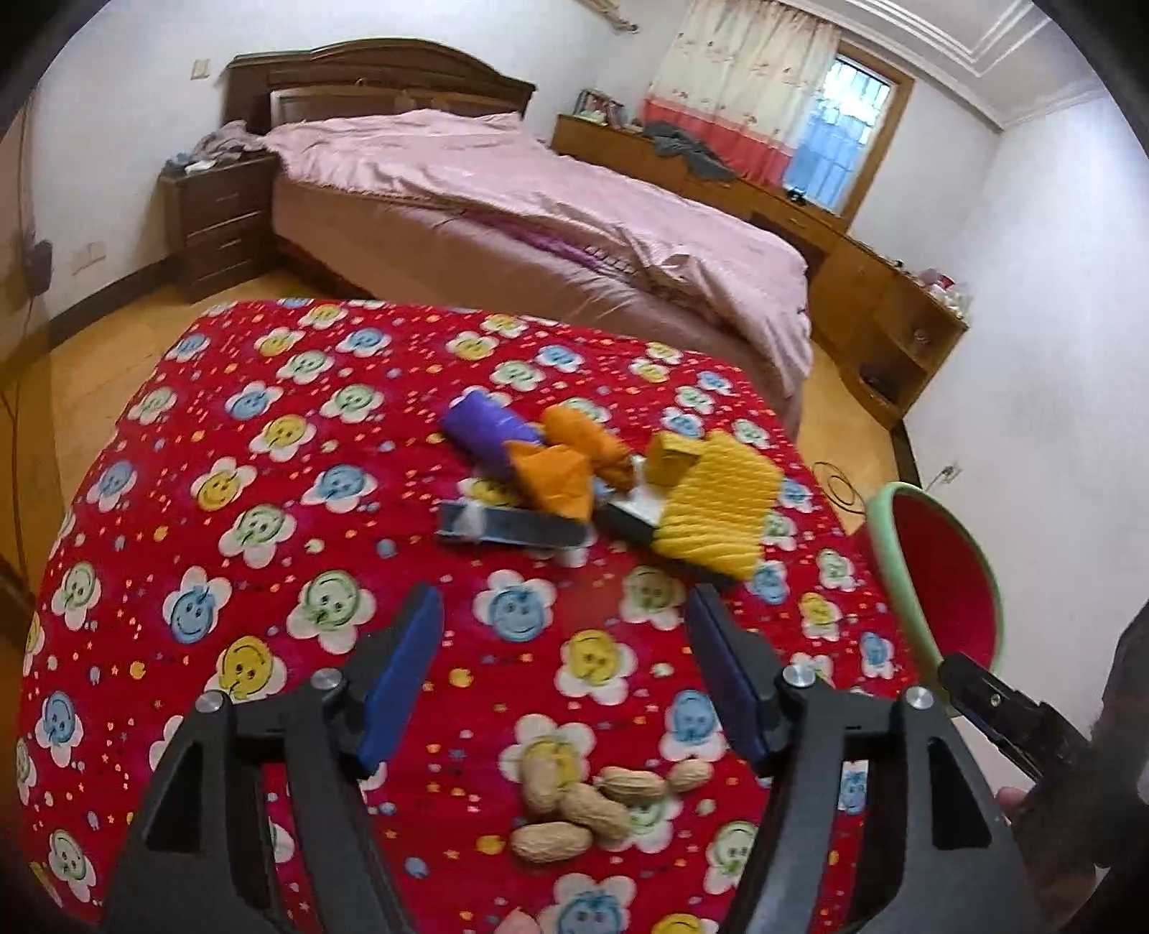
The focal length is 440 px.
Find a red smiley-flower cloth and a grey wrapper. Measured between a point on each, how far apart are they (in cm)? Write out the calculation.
Red smiley-flower cloth: at (236, 545), depth ~ 17.0 cm
Grey wrapper: at (503, 529), depth ~ 21.8 cm
Gap across the image ~ 13.1 cm
Depth gap = 21.8 - 17.0 = 4.8 cm
Total distance = sqrt(gap across the image**2 + depth gap**2) = sqrt(13.1**2 + 4.8**2) = 14.0 cm
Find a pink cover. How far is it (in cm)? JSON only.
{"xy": [545, 208], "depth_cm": 92.7}
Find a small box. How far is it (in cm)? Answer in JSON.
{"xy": [631, 514], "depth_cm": 23.6}
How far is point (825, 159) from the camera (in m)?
2.317
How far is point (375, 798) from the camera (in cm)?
12.2
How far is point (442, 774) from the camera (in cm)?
13.8
